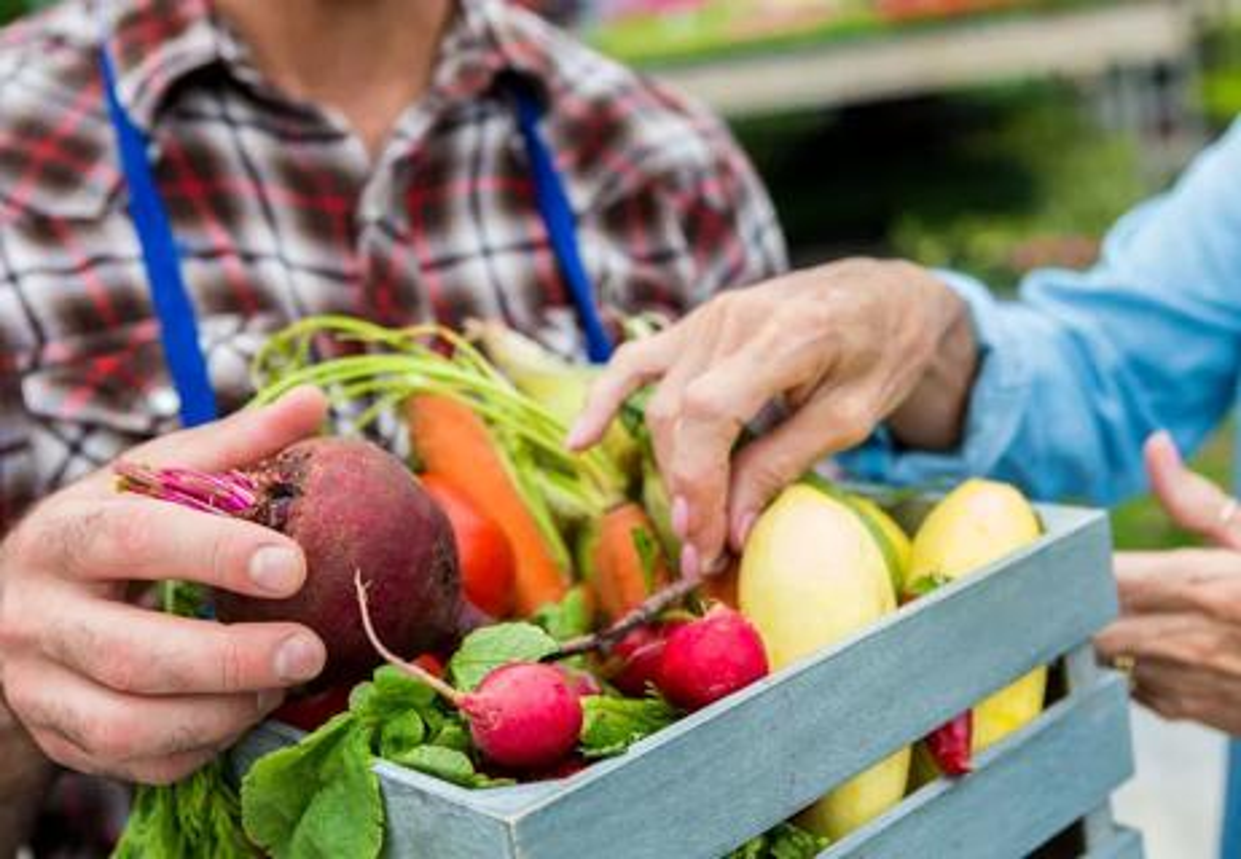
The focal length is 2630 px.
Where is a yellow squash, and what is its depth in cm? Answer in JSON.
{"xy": [815, 613], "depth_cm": 113.6}
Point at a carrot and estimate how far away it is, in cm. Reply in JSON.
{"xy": [487, 489], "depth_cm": 129.5}
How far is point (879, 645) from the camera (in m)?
1.09
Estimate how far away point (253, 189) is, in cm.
149.0
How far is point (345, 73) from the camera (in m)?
1.53
